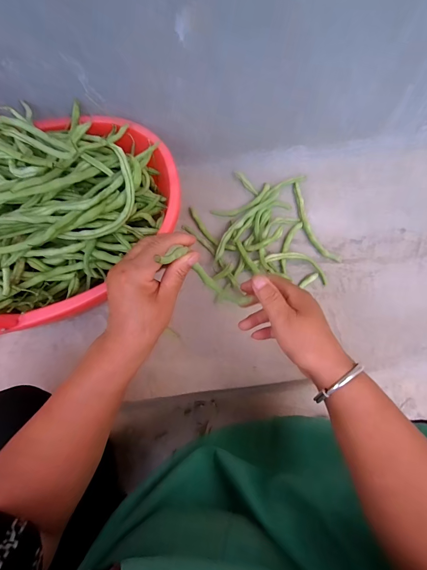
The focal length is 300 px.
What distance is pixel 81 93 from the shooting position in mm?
448

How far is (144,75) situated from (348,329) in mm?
508

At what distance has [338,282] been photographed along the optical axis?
21.39 inches

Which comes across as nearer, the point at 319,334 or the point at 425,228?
the point at 319,334

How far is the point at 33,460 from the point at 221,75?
0.522 m

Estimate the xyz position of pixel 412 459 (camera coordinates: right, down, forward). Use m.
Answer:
(0.163, 0.143, 0.249)

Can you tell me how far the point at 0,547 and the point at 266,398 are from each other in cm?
59.6

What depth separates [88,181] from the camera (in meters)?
0.422

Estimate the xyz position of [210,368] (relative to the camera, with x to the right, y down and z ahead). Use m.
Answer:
(-0.004, 0.139, 0.505)

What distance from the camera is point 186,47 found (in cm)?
41.1

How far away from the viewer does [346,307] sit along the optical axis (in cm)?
53.2

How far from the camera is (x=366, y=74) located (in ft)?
1.589

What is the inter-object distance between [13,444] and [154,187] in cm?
36.2

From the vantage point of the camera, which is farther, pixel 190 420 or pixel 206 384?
pixel 190 420

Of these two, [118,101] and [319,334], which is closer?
[319,334]

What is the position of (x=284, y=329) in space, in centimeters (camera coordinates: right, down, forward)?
(6.8, 4.2, 29.0)

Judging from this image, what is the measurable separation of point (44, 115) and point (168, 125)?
19.0 cm

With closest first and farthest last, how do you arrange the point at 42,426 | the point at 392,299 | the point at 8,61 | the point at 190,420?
the point at 42,426 < the point at 8,61 < the point at 392,299 < the point at 190,420

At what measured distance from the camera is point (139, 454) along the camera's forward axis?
72.2 cm

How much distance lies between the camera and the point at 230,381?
50.3 centimetres

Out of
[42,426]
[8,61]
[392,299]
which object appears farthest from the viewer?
[392,299]

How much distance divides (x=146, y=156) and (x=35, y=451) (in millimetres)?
365

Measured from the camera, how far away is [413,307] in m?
0.530
